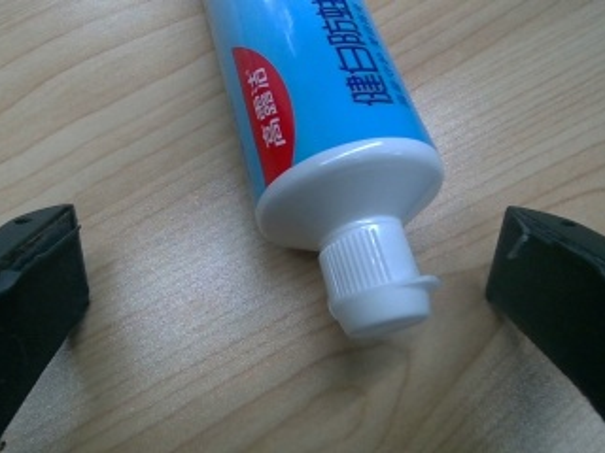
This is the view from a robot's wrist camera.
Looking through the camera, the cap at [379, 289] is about 69mm away.
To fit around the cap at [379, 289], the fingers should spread 15mm.
